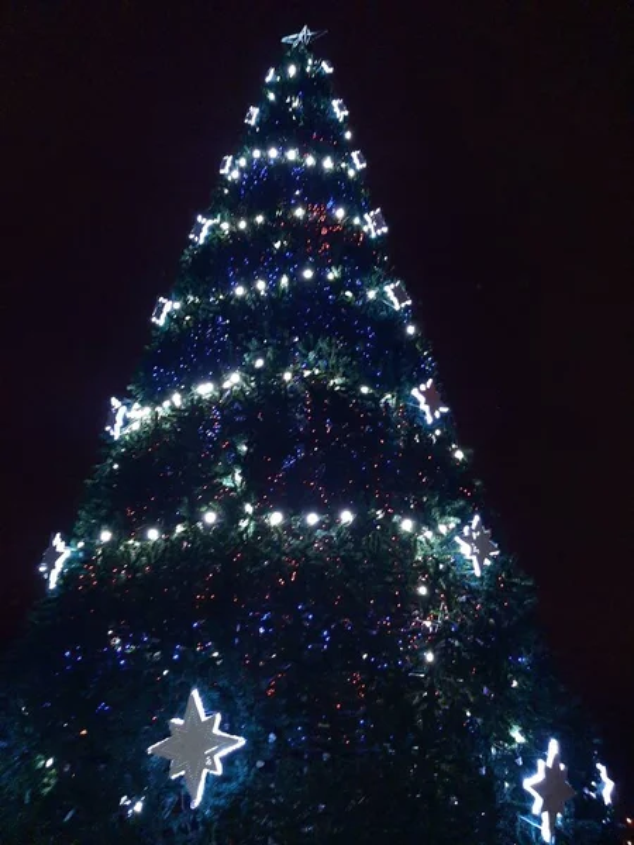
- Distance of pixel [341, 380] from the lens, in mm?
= 5742
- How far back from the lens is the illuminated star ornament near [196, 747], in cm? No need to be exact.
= 434
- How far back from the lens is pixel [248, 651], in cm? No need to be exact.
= 463
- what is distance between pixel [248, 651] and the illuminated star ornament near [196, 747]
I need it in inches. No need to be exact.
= 29
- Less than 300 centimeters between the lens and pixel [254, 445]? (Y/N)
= N
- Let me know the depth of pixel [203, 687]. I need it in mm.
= 4640
